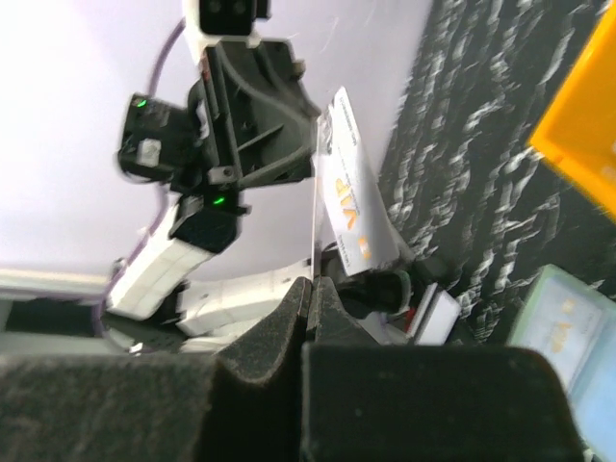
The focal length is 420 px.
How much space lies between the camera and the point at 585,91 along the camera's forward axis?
0.27 m

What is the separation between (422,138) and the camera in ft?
2.10

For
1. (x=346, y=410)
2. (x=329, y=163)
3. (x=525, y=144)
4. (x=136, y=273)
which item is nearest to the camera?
(x=346, y=410)

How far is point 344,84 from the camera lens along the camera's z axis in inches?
29.86

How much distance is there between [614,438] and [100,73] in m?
0.79

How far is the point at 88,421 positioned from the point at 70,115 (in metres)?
0.80

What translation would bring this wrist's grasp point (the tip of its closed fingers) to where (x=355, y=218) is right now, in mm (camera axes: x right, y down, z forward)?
(22, -25, 55)

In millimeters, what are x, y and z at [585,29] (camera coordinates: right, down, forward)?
(249, -181, 357)

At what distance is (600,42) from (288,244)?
0.70m

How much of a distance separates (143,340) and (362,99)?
546 mm

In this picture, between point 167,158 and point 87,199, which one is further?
point 87,199

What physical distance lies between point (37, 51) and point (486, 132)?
668 millimetres

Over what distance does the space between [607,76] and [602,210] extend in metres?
0.11

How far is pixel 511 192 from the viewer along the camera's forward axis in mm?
422

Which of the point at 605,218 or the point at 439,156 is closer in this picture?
the point at 605,218

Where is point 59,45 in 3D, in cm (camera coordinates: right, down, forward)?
(-38.0, -28.4, 66.1)

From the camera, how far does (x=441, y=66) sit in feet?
1.99

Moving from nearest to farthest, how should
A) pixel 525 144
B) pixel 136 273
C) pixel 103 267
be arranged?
pixel 525 144 < pixel 136 273 < pixel 103 267

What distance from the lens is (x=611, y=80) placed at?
10.38 inches

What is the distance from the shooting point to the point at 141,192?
785 mm

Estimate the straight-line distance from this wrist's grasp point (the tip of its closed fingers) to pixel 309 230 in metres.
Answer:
0.74

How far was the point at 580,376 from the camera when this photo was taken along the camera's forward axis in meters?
0.30

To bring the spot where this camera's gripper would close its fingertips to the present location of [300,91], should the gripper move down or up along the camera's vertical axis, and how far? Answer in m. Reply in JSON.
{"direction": "up", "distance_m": 0.109}

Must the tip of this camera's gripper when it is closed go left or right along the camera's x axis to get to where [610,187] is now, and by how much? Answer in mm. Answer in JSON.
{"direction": "right", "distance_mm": 176}

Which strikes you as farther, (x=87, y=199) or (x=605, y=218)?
(x=87, y=199)

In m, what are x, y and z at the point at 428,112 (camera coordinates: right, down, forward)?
(0.185, -0.182, 0.628)

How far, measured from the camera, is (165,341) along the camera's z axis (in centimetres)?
56.2
